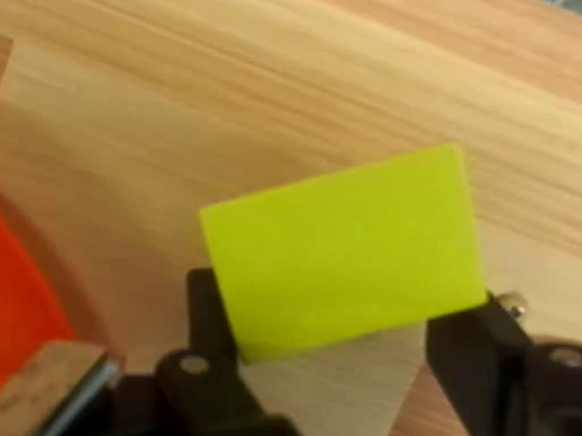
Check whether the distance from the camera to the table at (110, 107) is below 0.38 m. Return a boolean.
True

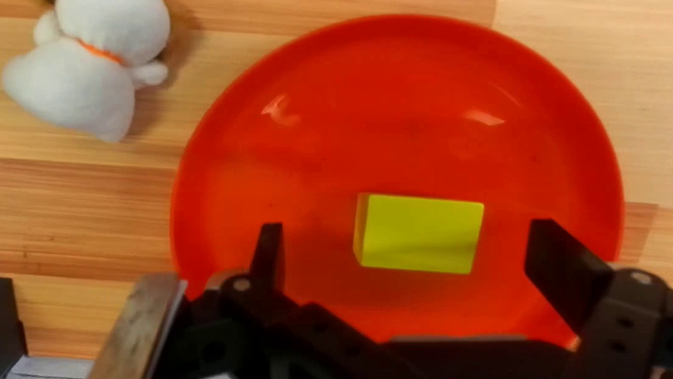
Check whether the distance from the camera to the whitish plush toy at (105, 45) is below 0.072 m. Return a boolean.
False

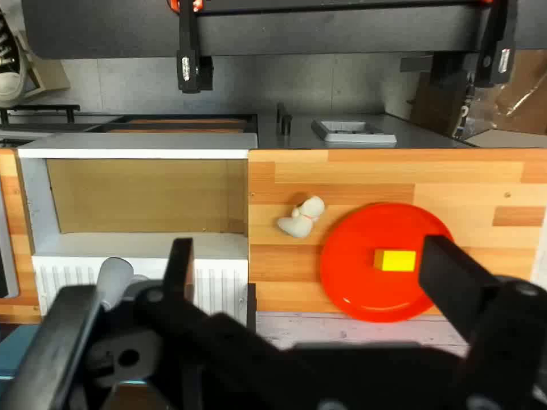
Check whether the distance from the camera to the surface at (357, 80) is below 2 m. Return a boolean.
True

